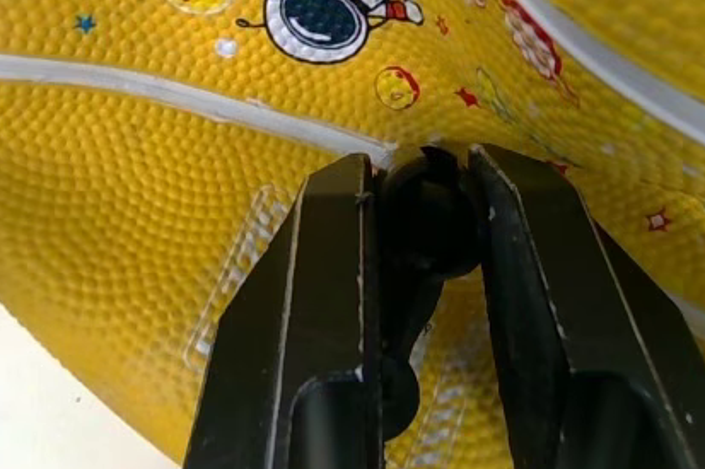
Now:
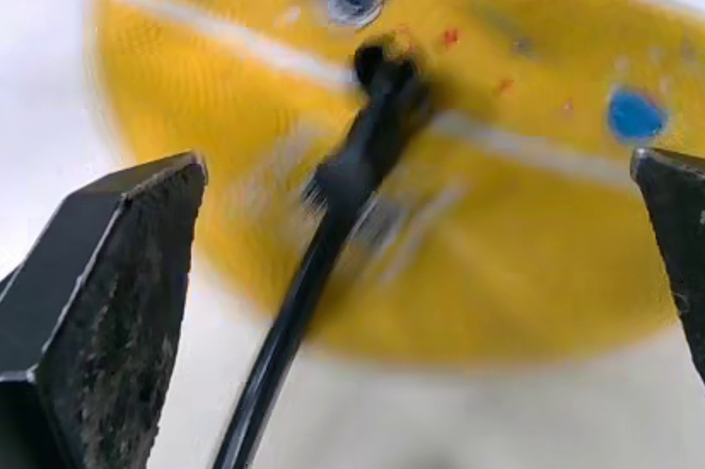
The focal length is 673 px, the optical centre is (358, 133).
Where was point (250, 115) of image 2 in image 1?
[175, 215]
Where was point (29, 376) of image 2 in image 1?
on the gripper
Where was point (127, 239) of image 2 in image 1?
on the gripper
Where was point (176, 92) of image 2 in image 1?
[48, 189]
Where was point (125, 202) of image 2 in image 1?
on the gripper
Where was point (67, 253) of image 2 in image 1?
on the gripper
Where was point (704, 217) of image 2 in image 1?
on the gripper
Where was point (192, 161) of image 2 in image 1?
on the gripper
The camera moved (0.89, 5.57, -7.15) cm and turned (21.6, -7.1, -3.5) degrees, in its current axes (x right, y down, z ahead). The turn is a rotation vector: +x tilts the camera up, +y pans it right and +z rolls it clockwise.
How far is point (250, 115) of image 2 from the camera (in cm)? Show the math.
Match in image 1: (175, 215)
Lens distortion: small
With the camera's turn undone = (175, 215) rotated by (-21.6, 7.1, 3.5) degrees = (233, 482)
Parallax in y = 482 - 115 = 367 px
Pixels from centre = 482 - 133 = 349 px
Depth = (focal length × move down - pixels from centre × move ahead) / parallax = (673 × 5.57 - 349 × (-7.15)) / 367 = (3748.61 - (-2495.35)) / 367 = 6243.96 / 367 = 17.0 cm
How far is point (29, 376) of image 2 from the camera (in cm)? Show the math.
Match in image 1: it moves with the camera, so can't triangulate
Estimated depth ≈ 5.5 cm
